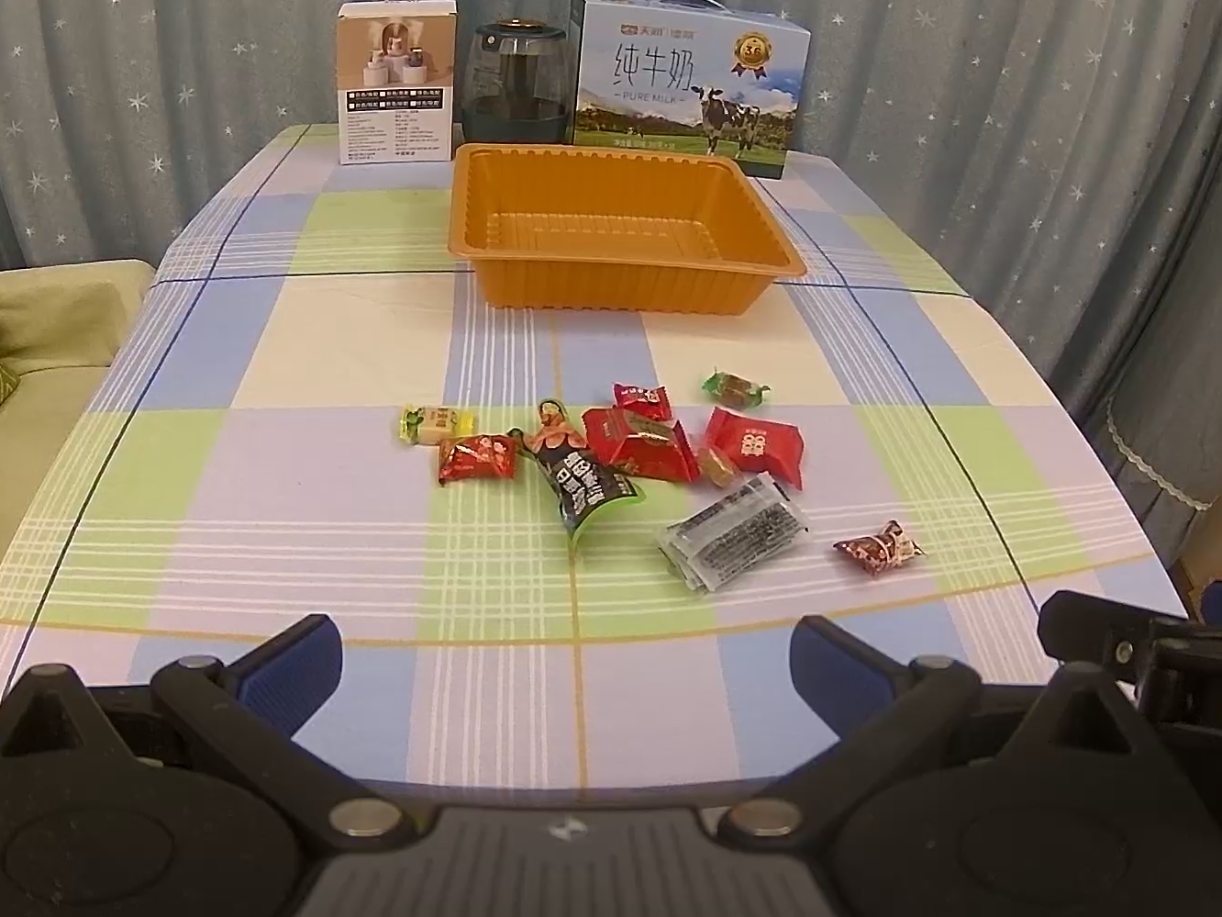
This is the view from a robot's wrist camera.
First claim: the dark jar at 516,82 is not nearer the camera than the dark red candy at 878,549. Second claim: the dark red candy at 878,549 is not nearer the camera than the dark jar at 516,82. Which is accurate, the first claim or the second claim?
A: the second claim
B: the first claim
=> B
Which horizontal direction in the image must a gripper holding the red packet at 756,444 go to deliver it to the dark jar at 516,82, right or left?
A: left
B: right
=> A
